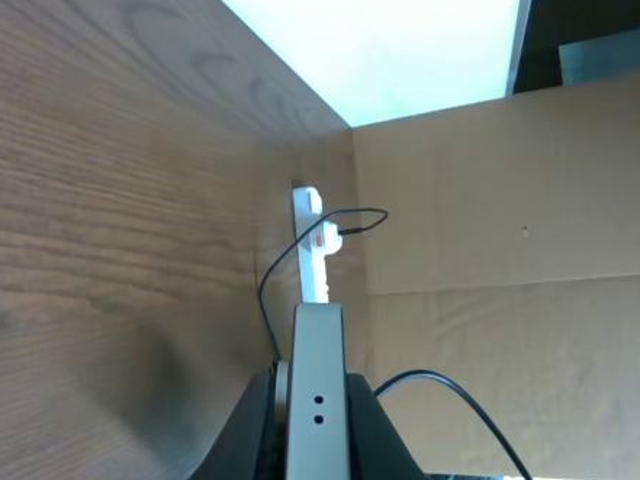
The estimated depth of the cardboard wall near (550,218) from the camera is 96.9 cm.
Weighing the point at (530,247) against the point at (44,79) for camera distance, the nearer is the point at (44,79).
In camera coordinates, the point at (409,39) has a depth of 72.4 cm.
